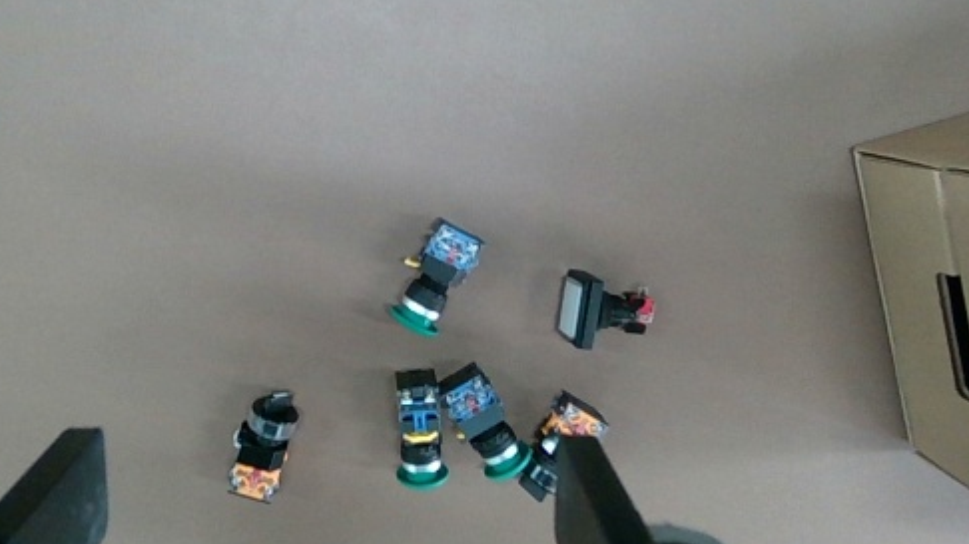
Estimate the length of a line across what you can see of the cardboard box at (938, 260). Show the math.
Actual size ≈ 24.0 cm
Edge pixels: (938, 124), (938, 465)
Size in pixels = 465 − 124 = 341 px
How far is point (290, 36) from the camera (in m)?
0.532
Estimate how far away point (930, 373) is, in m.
0.524
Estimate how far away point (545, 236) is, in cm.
55.0
